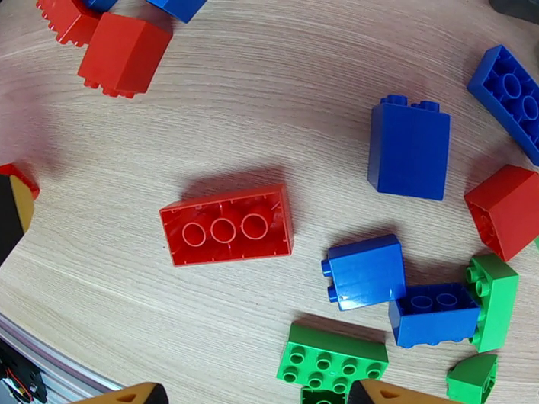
In a NumPy image array indexed as img[row, col] with row 0 at the top, is the row index of the blue lego seen at (x=409, y=136) smaller than that of the red lego seen at (x=246, y=224)? -> yes
Which edge of the image, left or right, is the blue lego seen at (x=409, y=136) closer to than the gripper is? -> right
Which is horizontally closer to the image's right edge, the red lego seen at (x=246, y=224) or the blue lego seen at (x=409, y=136)? -> the blue lego
If the red lego seen at (x=246, y=224) and the small blue brick seen at (x=364, y=269) swapped places, would the red lego seen at (x=246, y=224) end up farther left in the picture? -> no
Which of the small blue brick seen at (x=364, y=269) or the blue lego seen at (x=409, y=136) leaves more empty space between itself and the top of the image? -> the small blue brick
